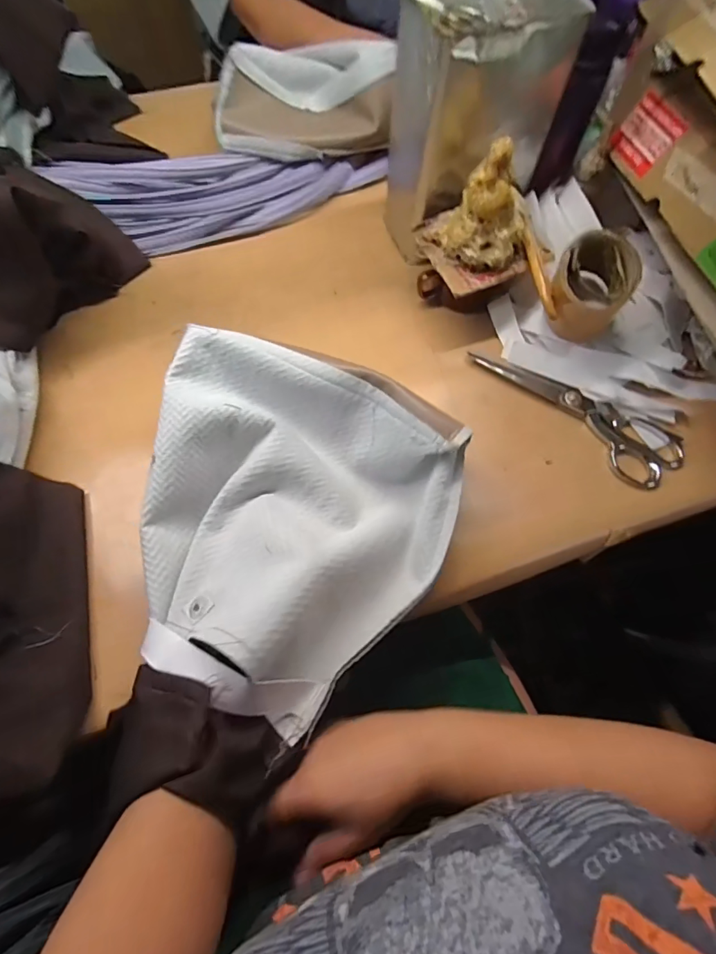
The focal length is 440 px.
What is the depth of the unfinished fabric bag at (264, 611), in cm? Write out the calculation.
Edges: (321, 358), (237, 833)
Physical span ≈ 37.5 cm
Span in pixels = sqrt((321 - 237)^2 + (833 - 358)^2) = 482 px
Distance = focal length * physical span / span in pixels = 440 * 37.5 / 482 = 34.2 cm
